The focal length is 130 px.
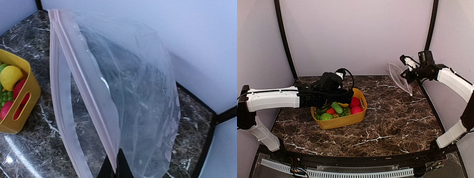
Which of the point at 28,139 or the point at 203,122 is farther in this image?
the point at 203,122

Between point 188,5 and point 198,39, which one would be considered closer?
point 188,5

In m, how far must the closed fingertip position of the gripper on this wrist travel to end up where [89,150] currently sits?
0.247

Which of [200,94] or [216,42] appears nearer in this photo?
[216,42]

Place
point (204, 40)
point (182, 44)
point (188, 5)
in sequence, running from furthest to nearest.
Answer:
point (182, 44) > point (204, 40) > point (188, 5)

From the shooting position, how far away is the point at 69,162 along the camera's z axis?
11.08 inches

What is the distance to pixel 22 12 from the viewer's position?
555mm

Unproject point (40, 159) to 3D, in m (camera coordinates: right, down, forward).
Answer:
(-0.205, 0.193, 0.269)

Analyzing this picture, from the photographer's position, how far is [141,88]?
30.8 centimetres

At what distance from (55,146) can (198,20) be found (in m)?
0.520

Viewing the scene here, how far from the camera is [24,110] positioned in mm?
274

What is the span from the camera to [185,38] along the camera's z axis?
0.324 m

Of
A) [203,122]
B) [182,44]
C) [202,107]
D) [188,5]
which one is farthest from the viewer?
[202,107]

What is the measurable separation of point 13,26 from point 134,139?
2.801ft

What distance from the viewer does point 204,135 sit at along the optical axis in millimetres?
353

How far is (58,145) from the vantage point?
299 millimetres

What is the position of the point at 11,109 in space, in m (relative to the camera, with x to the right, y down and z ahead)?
(-0.237, 0.046, 0.220)

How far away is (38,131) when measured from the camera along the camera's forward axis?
0.306 m

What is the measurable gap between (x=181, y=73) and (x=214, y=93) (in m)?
0.154

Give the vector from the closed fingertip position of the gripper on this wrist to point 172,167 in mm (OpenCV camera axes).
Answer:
(169, 179, 204)

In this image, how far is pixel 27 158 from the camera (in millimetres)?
263

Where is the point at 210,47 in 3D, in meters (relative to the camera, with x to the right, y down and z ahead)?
(0.279, -0.123, 0.286)

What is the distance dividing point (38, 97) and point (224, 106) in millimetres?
664

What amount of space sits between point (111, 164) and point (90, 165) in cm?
27.0

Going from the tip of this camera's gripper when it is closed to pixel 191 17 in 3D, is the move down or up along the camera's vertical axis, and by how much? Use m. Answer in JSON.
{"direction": "up", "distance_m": 0.248}

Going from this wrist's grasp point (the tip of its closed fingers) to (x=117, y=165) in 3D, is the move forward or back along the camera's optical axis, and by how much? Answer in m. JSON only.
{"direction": "back", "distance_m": 0.025}

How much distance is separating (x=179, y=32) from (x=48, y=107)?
1.496 feet
